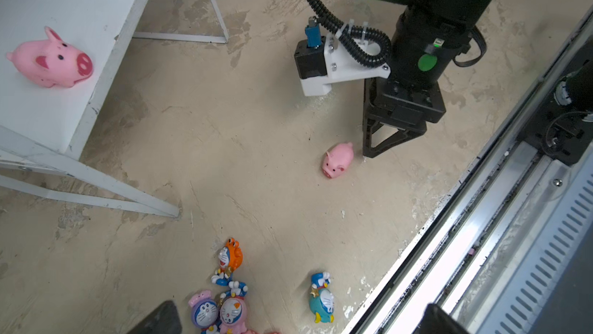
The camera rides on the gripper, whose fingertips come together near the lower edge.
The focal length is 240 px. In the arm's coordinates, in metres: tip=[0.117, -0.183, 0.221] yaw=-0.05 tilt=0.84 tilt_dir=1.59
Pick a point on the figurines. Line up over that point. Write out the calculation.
Figurines: pixel (227, 308)
Where the gripper would land: (313, 294)
Error right in the image: about -0.095 m
Error up in the image: about -0.013 m
Image right, in the arm's axes = (cos(yaw), sin(yaw)) = (cos(-0.05), sin(-0.05)) = (0.999, -0.050)
Image up, in the arm's axes = (-sin(yaw), cos(yaw)) = (0.050, 0.999)
Move = error right * image right + error up * image up = -0.095 * (0.999, -0.050) + (-0.013) * (0.050, 0.999) = (-0.096, -0.008) m
Target = tip + move = (0.117, -0.183) + (-0.096, -0.008) = (0.021, -0.191) m
Length of the move = sqrt((-0.096)^2 + (-0.008)^2) = 0.096 m
Lined up before the move (within 0.02 m)? 0.096 >= 0.02, so no
